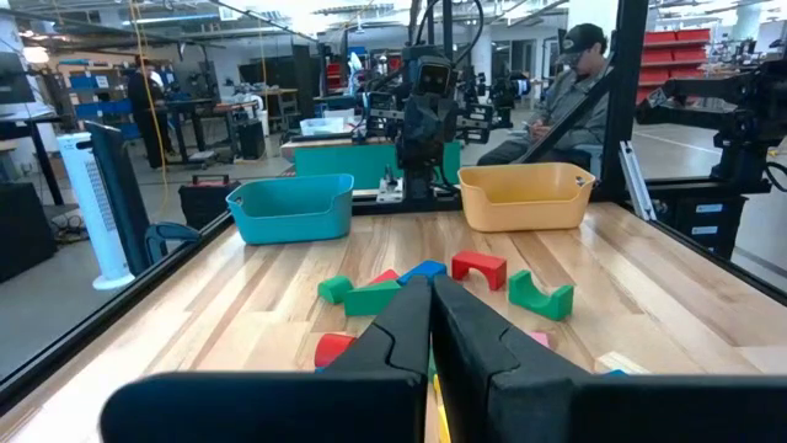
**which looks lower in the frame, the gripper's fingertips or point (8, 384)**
Point (8, 384)

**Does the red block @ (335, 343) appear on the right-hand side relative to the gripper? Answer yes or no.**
No

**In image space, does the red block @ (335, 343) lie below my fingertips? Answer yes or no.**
Yes

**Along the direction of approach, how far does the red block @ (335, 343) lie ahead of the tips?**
213 millimetres

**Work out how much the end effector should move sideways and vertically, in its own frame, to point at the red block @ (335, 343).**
Left by 67 millimetres / down by 174 millimetres

